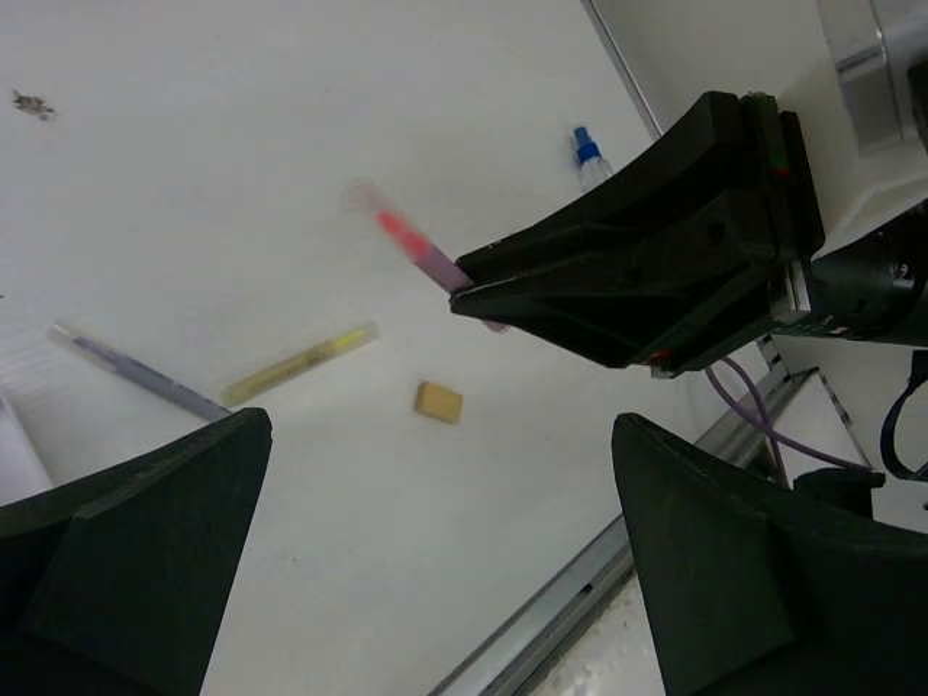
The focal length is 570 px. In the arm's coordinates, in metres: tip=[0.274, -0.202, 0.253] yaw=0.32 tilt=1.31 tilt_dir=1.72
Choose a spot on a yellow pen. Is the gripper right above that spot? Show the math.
Yellow pen: at (358, 337)
Going straight down, the gripper lands at: (236, 508)
Error right in the picture ≈ 0.066 m
Error up in the picture ≈ 0.123 m
Picture right, in the arm's axes = (cos(yaw), sin(yaw)) = (cos(0.32), sin(0.32)) = (0.949, 0.315)
Picture up, in the arm's axes = (-sin(yaw), cos(yaw)) = (-0.315, 0.949)
Move = error right · picture right + error up · picture up = 0.066 · (0.949, 0.315) + 0.123 · (-0.315, 0.949) = (0.024, 0.138) m
Target = tip + move = (0.274, -0.202) + (0.024, 0.138) = (0.298, -0.064) m
Distance to move = √(0.024² + 0.138²) = 0.140 m
Lined up (within 0.02 m)? 0.140 ≥ 0.02, so no
